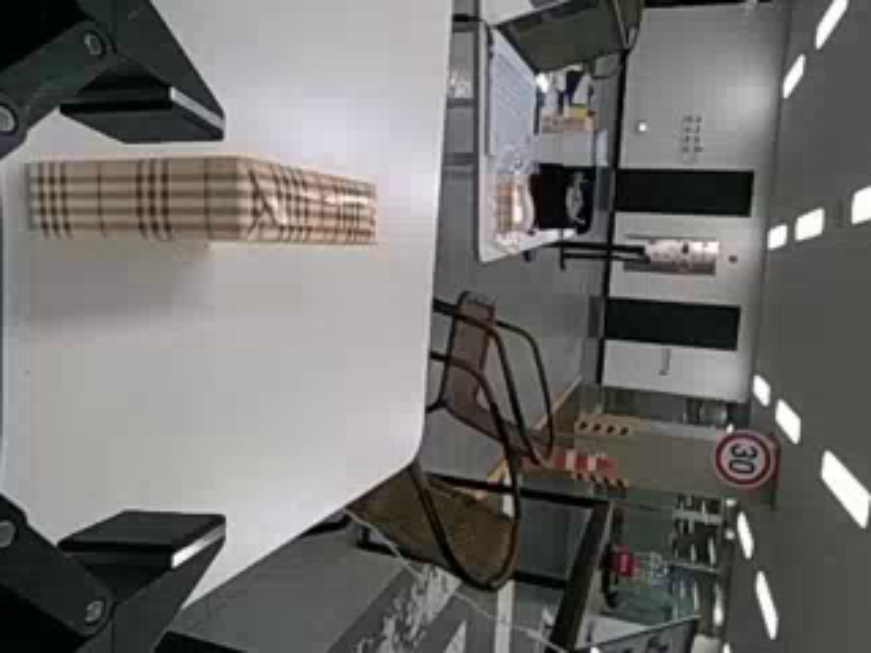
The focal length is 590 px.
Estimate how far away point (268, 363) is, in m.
0.401
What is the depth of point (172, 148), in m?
0.298
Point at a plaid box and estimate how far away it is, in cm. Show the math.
Position in the image: (216, 197)
Opposite edges: (201, 238), (203, 159)
Span in the image = √((203 - 201)² + (238 - 159)²) = 79 px
Actual span ≈ 2.8 cm
Distance from the camera = focal length × actual span / span in the image = 590 × 2.8 / 79 = 20.9 cm
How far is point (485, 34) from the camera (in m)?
1.101
